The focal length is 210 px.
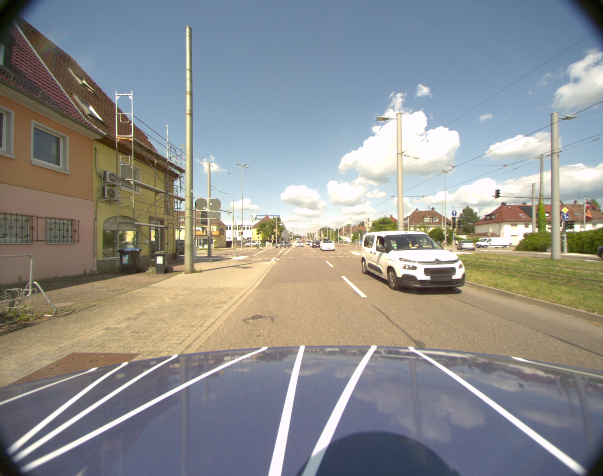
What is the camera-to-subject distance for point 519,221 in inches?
2066

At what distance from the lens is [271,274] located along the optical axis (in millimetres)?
9988

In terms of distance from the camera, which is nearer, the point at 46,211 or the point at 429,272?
the point at 429,272

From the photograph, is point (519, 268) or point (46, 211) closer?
point (46, 211)

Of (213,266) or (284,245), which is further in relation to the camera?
(284,245)

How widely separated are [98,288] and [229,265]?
22.0ft

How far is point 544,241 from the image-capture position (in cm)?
2263

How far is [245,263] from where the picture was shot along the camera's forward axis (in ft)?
49.3

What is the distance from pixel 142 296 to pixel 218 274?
3758 mm

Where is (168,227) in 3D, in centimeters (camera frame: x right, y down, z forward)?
(-916, -89, 1447)

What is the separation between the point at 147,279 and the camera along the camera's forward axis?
27.5 ft

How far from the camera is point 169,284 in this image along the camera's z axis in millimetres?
7676

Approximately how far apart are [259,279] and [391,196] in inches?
650

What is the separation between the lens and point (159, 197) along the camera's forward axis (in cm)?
1373

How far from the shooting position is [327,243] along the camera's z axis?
28.5 metres

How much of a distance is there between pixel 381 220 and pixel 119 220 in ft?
243

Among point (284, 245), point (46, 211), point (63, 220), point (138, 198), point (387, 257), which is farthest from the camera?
point (284, 245)

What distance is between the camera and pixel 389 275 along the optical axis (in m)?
6.28

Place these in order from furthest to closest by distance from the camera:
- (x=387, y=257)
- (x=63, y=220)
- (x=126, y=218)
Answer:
(x=126, y=218)
(x=63, y=220)
(x=387, y=257)

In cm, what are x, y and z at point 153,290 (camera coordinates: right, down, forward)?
(-479, 159, 679)

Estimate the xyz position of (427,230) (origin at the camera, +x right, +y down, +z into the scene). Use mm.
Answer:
(33183, -2520, 56180)

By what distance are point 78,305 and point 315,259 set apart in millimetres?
13349

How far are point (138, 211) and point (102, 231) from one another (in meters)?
2.40
